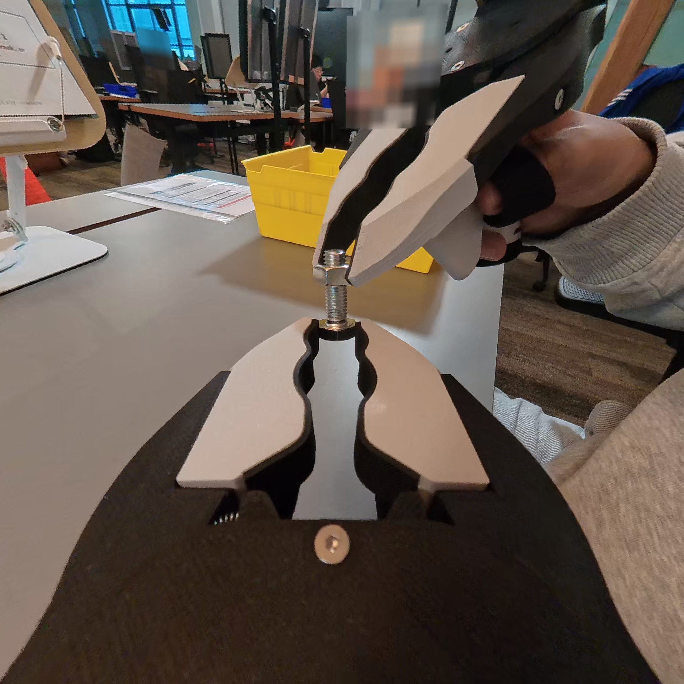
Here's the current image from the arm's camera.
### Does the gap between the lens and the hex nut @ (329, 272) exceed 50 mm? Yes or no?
yes

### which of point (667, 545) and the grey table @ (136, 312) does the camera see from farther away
grey table @ (136, 312)

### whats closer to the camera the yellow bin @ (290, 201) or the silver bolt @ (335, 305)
silver bolt

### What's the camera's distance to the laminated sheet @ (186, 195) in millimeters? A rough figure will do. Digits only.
606

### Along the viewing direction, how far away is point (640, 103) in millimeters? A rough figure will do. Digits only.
1690

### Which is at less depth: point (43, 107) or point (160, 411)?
point (160, 411)

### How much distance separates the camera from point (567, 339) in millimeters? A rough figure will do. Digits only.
1533

